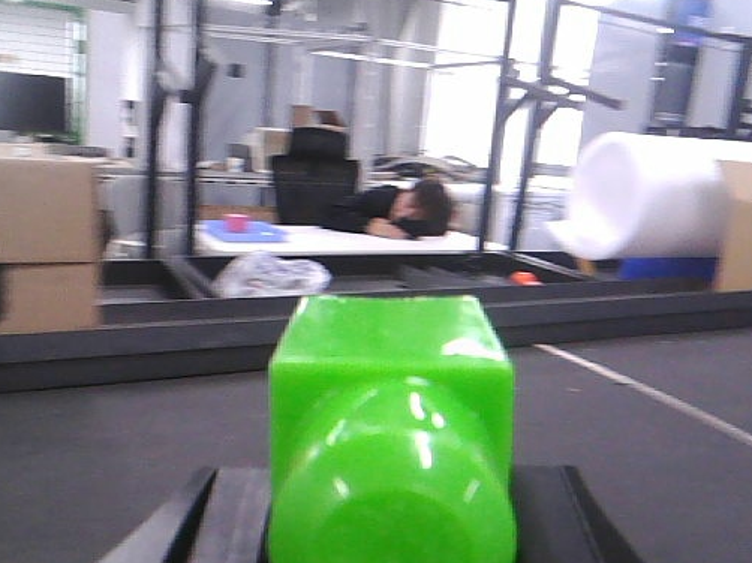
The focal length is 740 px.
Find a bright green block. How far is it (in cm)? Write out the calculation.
Position in the image: (393, 530)
Edge pixels: (273, 496), (507, 496)
Apparent size = 507 − 273 = 234 px
Actual size ≈ 3.0 cm
Depth = focal length × actual size ÷ apparent size = 740 × 3.0 ÷ 234 = 9.5 cm
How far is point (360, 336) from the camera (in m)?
0.117
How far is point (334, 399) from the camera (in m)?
0.104
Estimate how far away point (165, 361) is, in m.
1.058
